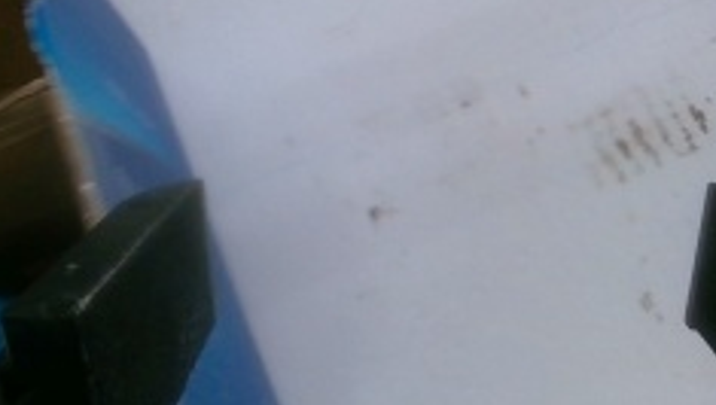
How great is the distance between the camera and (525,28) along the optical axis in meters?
0.355

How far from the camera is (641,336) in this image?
1.060 ft

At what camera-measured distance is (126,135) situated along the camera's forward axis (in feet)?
0.768

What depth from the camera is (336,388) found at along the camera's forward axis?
0.323m

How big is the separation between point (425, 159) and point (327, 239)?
65mm

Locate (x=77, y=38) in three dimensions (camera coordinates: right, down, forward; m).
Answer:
(-0.092, -0.054, 0.220)

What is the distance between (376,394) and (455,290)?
0.209 ft

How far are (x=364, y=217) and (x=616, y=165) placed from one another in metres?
0.135

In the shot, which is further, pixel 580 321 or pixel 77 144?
pixel 580 321

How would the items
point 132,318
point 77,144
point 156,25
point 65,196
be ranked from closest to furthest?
point 132,318 < point 77,144 < point 65,196 < point 156,25

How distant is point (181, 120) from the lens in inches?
13.76

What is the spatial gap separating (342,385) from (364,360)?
0.015 m

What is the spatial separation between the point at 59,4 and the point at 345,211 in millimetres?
167

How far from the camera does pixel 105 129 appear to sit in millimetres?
207

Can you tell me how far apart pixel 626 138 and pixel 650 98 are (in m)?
0.027

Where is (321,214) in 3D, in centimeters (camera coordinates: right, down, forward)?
(-1.8, 0.6, 33.8)

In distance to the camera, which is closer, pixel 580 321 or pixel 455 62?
pixel 580 321

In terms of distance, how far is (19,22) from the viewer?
30.3 centimetres

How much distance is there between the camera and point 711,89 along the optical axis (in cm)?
34.6

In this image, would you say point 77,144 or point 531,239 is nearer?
point 77,144

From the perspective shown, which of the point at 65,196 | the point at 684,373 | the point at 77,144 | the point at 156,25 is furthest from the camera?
the point at 156,25

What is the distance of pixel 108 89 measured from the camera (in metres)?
0.236

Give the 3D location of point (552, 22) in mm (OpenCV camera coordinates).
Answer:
(106, -98, 355)
